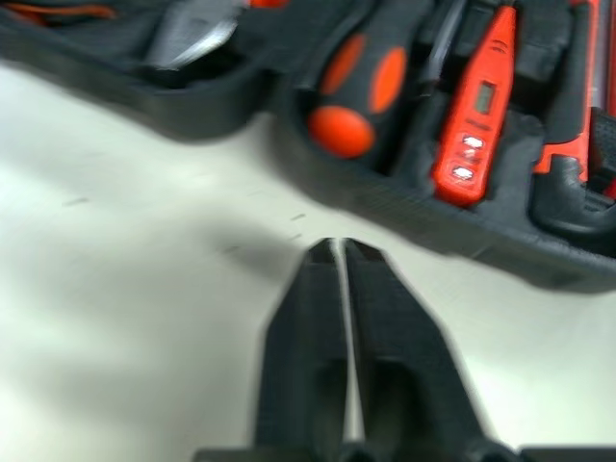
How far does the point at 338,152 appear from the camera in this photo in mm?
124

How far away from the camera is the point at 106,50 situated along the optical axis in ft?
0.410

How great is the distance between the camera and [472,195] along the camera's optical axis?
11.6cm

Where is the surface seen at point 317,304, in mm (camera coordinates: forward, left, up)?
(70, -2, -13)

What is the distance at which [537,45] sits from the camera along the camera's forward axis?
15.0cm

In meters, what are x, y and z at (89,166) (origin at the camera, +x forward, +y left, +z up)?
(0.126, 0.073, 0.022)

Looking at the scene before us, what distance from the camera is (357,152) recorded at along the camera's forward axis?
0.124 m

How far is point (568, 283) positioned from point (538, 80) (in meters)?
0.083

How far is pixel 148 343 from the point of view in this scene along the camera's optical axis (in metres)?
0.108

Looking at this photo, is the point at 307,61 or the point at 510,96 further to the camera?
the point at 510,96

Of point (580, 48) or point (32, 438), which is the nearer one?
point (32, 438)

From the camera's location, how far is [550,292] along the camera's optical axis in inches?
4.81

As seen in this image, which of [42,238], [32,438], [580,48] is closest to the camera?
[32,438]

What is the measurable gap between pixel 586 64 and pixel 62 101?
0.198 m

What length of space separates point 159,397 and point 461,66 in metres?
0.158

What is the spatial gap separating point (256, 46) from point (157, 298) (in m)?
0.091

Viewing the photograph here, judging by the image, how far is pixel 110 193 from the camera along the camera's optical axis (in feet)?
0.405

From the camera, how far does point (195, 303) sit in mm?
113

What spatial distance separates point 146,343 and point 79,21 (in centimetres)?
11.4

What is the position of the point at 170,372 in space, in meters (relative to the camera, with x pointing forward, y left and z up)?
(0.105, 0.038, -0.039)

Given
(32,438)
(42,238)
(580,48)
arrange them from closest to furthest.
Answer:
(32,438) → (42,238) → (580,48)

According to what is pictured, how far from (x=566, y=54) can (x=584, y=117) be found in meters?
0.034

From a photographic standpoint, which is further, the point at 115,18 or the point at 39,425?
the point at 115,18
